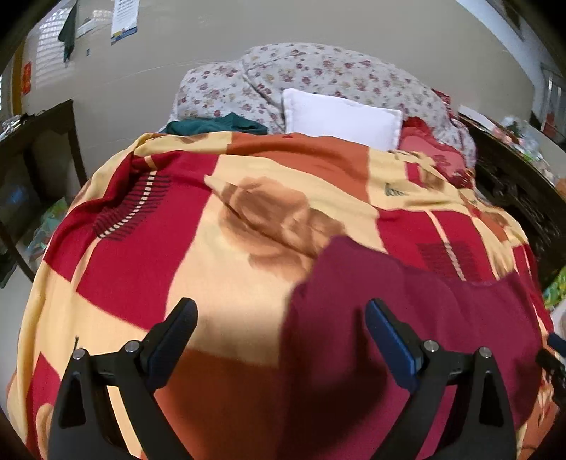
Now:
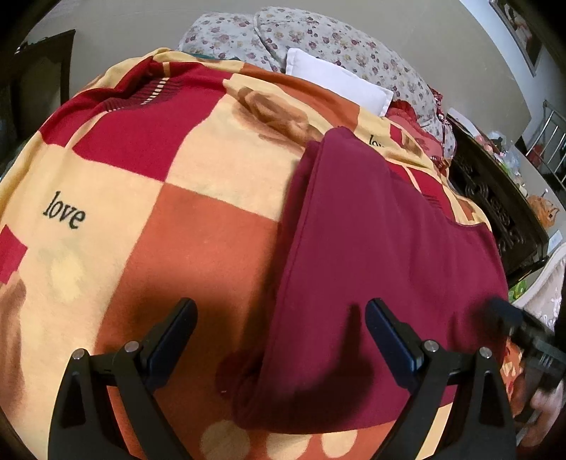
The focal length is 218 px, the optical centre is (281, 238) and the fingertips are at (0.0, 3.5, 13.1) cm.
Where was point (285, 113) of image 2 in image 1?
[278, 207]
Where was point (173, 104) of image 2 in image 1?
[159, 221]
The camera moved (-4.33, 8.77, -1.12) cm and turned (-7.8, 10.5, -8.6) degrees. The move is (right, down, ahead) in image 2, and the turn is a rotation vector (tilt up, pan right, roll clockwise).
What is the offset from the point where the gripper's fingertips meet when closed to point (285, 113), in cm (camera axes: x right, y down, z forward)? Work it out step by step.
Same point in image 1: (278, 207)
Lens distortion: too large to triangulate
Estimated depth ≈ 24.1 cm
Right of the camera ≈ 0.5 cm
Down from the camera ≈ -15.7 cm
Offset = (right, down, depth) - fingertips = (0.5, -15.7, 24.1) - (0.0, 3.5, 13.1) = (0.5, -19.2, 11.0) cm
Would closing now pinch that exact spot? no
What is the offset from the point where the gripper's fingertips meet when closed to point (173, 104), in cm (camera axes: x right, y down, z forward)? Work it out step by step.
Same point in image 1: (159, 221)
Lens distortion: too large to triangulate
Estimated depth ≈ 20.0 cm
Right of the camera ≈ -12.9 cm
Down from the camera ≈ -15.9 cm
Offset = (right, down, depth) - fingertips = (-12.9, -15.9, 20.0) - (0.0, 3.5, 13.1) = (-12.9, -19.4, 6.9) cm
Would closing now pinch that exact spot? no
